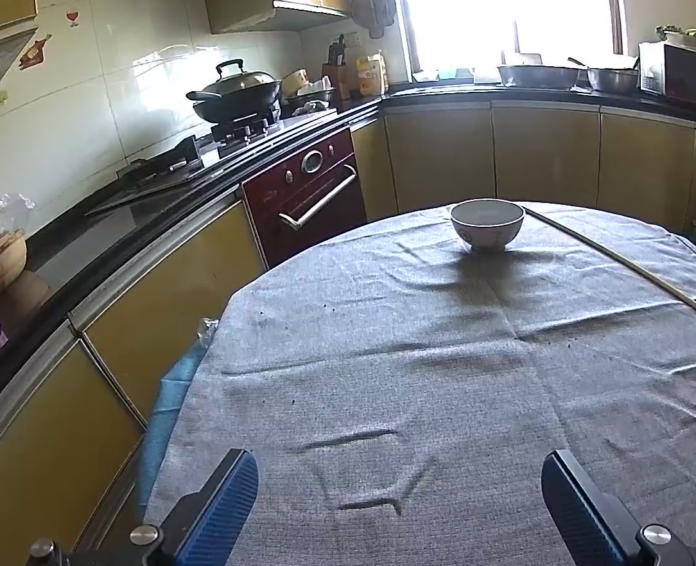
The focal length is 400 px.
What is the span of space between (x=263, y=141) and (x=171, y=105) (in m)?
0.60

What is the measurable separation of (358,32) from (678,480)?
85.75 inches

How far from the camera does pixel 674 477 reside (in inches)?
8.10

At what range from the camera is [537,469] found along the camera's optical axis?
0.848ft

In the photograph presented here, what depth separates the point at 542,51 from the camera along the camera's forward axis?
5.233ft

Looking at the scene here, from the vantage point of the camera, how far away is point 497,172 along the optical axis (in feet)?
4.70

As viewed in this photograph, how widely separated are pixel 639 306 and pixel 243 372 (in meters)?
0.49

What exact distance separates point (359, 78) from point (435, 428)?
6.281 ft

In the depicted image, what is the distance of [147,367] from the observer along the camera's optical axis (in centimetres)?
53.6

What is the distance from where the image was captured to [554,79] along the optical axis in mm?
1273

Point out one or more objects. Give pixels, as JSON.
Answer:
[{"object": "bowl", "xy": [486, 224]}]

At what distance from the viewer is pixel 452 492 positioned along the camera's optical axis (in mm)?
262

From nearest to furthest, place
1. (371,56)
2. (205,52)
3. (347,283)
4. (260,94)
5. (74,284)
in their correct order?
(74,284)
(347,283)
(260,94)
(205,52)
(371,56)

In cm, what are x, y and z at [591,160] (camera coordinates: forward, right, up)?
(125.3, 89.6, 50.6)

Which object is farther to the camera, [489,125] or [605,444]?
[489,125]

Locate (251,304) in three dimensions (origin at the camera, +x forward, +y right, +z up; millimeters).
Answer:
(574, -143, -28)

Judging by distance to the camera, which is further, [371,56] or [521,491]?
[371,56]

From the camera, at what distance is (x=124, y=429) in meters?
0.48
